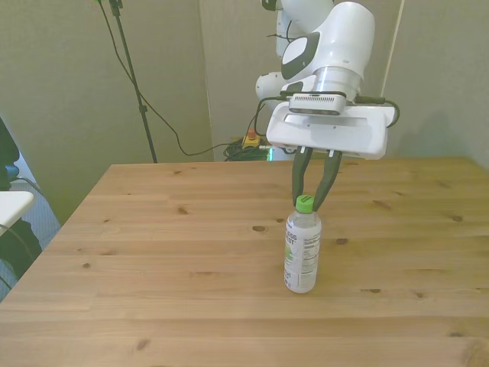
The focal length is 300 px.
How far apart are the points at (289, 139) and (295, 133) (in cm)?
1.5
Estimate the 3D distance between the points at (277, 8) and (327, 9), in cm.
23.4
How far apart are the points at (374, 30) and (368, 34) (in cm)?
2.3
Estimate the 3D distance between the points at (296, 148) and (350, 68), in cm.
15.0
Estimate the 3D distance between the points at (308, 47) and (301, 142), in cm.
16.8
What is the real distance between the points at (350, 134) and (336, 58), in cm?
12.5
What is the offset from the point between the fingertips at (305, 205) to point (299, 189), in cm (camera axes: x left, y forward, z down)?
0.8, 0.6, -2.5
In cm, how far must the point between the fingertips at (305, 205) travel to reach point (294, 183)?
4.1
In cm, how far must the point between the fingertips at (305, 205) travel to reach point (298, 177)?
4.7
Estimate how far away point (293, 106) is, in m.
0.518
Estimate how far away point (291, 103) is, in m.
0.518
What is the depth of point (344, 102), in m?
0.477
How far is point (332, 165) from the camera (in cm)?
47.3
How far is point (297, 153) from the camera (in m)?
0.510
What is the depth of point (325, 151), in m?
0.484
